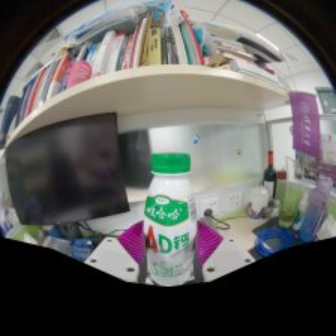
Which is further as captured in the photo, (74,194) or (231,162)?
(231,162)

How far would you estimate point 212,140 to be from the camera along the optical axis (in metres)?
0.480

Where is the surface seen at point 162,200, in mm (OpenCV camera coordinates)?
(-5, 25, 97)

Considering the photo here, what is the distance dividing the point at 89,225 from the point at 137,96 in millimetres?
515

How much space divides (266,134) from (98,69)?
707 mm

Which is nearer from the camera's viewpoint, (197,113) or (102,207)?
(102,207)

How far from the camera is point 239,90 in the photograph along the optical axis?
0.847ft

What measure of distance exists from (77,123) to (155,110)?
258 mm

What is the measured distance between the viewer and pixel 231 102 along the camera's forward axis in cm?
37.3

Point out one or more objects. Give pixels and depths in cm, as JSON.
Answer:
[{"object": "dark monitor", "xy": [66, 168], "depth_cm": 29.7}, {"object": "dark bottle", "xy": [270, 183], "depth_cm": 44.1}]

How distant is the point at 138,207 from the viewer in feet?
1.493

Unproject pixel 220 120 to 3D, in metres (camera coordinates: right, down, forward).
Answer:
(0.205, -0.182, 0.461)

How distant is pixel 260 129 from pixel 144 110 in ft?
1.758

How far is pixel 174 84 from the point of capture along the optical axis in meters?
0.235

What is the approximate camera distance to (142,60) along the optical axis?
0.200 meters

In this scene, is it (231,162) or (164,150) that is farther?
(231,162)

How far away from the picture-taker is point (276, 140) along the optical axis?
457 millimetres

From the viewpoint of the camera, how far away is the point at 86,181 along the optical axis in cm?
33.1
